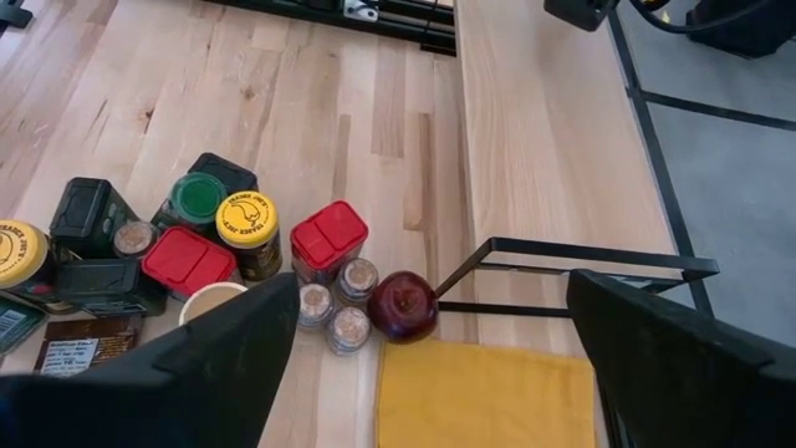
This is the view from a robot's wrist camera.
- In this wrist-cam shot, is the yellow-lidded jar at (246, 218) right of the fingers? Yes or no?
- No
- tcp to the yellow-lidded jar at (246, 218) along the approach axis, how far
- 217 millimetres
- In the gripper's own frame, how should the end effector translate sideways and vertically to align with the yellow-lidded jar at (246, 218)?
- Left: 135 millimetres / down: 58 millimetres
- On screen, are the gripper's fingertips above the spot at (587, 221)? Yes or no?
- No
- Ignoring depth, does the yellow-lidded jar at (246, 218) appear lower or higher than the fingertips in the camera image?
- Higher
